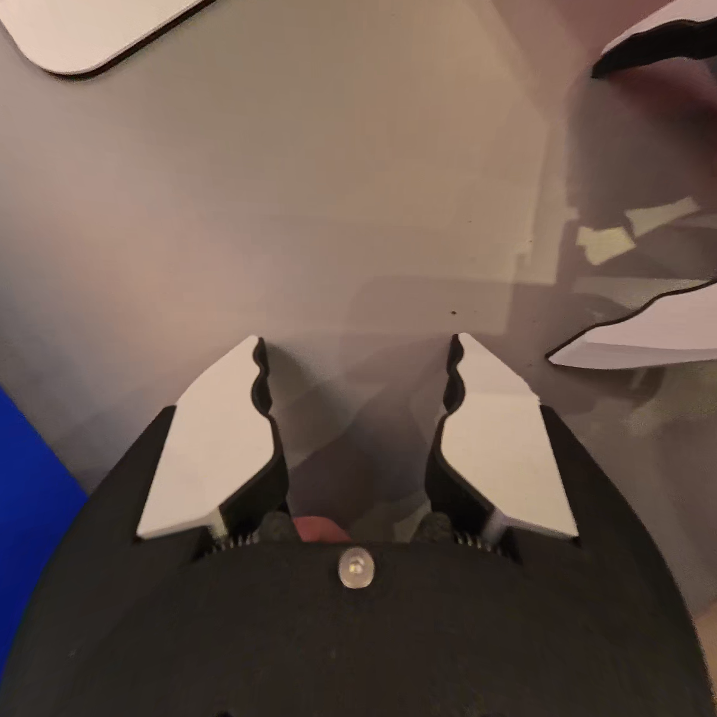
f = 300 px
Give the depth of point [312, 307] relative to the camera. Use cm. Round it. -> 14 cm.
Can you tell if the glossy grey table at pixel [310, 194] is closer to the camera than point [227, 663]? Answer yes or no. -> No.
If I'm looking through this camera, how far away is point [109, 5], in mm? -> 152 mm.
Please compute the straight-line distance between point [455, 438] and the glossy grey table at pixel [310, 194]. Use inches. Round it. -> 5 in.
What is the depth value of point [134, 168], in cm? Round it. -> 15 cm.
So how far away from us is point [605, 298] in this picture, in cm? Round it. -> 14 cm.
